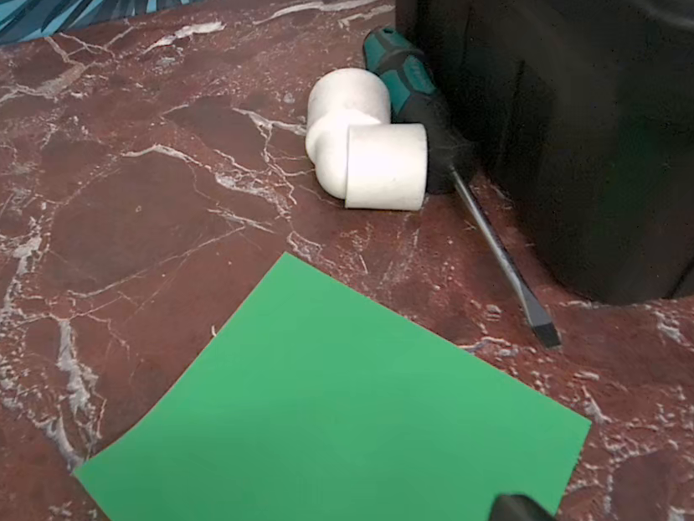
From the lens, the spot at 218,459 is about 0.19 m away.
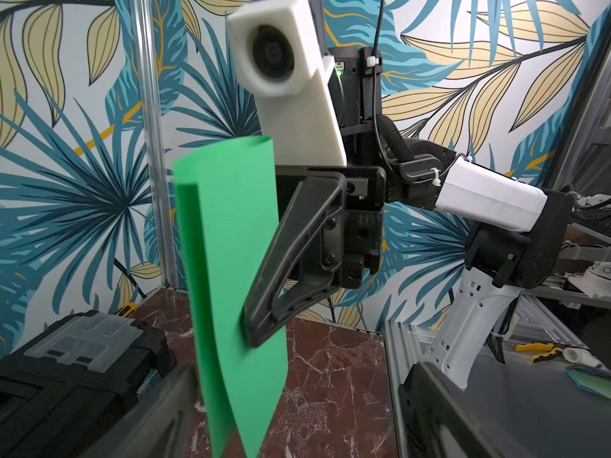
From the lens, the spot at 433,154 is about 0.24 m away.
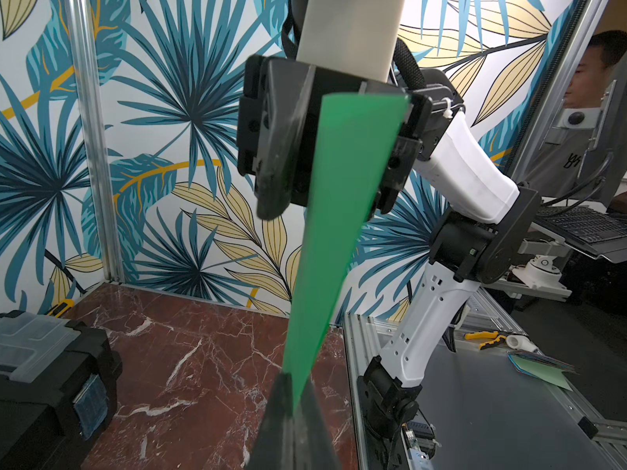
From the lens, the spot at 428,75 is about 0.23 m away.
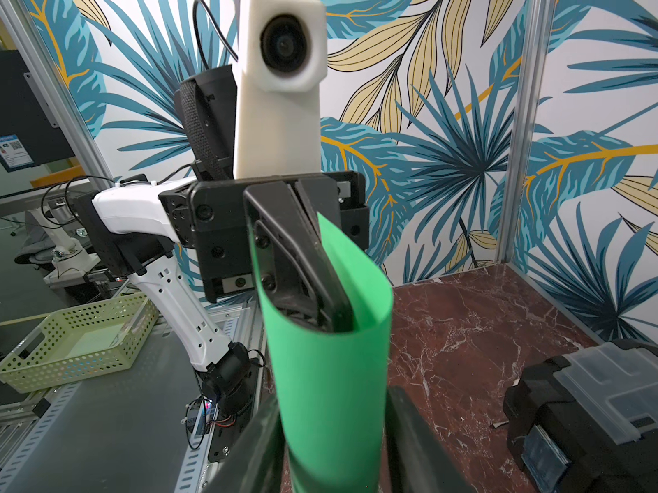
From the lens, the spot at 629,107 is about 0.46 m away.
